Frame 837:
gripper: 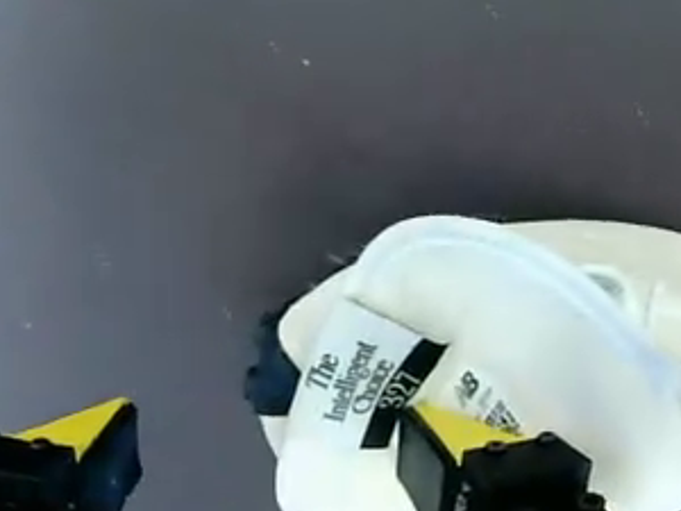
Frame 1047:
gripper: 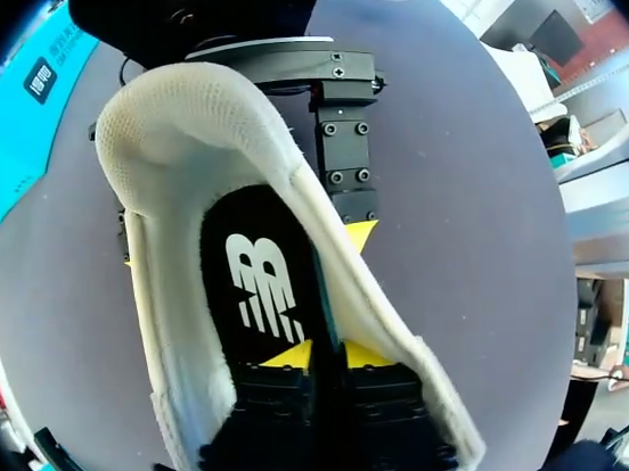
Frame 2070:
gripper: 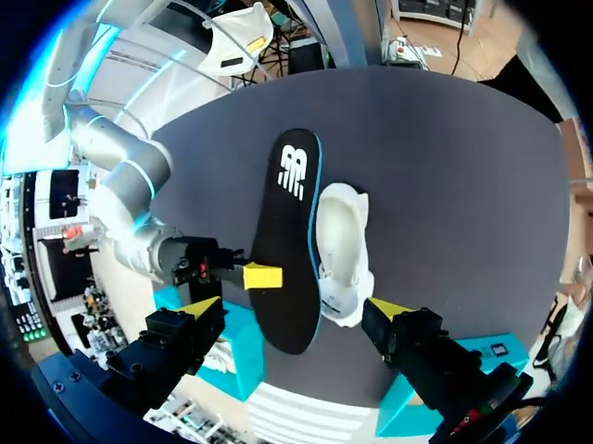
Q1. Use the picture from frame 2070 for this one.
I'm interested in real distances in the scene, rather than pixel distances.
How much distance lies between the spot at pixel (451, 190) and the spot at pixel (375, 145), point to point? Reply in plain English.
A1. Somewhere around 18.6 cm.

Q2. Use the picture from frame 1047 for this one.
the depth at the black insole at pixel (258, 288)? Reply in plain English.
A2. About 11.0 cm.

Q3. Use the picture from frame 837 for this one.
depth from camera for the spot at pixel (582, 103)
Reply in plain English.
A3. Estimated at 13.0 cm.

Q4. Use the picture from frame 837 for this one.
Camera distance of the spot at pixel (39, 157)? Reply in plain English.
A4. Looks like 17.5 cm.

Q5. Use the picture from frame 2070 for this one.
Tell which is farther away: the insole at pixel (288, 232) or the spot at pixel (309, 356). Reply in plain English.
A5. It would be the spot at pixel (309, 356).

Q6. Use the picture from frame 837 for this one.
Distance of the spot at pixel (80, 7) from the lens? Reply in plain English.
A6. Depth: 16.0 cm.

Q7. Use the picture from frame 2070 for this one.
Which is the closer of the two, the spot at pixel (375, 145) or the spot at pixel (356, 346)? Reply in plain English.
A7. The spot at pixel (375, 145) is in front.

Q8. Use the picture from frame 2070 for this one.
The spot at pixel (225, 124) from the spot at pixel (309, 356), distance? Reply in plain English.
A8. 70.3 cm or so.

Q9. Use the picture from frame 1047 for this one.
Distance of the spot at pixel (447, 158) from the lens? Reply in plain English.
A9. Roughly 17.7 cm.

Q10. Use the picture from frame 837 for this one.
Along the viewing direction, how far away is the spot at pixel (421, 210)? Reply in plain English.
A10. Depth: 14.6 cm.

